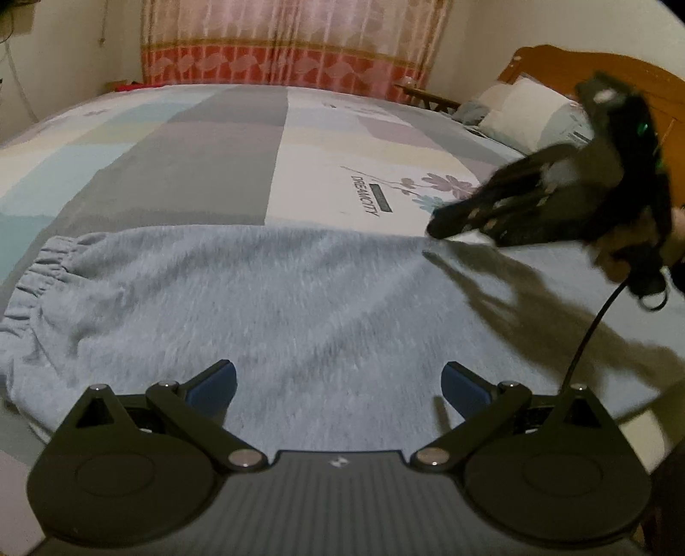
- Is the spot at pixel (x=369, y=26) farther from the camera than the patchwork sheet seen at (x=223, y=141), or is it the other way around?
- The spot at pixel (x=369, y=26)
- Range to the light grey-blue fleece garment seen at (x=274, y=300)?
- Approximately 19 centimeters
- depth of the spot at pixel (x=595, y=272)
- Approximately 33 centimeters
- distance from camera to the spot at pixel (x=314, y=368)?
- Approximately 16 centimeters
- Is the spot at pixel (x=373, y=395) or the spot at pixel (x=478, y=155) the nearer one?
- The spot at pixel (x=373, y=395)
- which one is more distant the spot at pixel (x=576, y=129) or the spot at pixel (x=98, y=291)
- The spot at pixel (x=576, y=129)
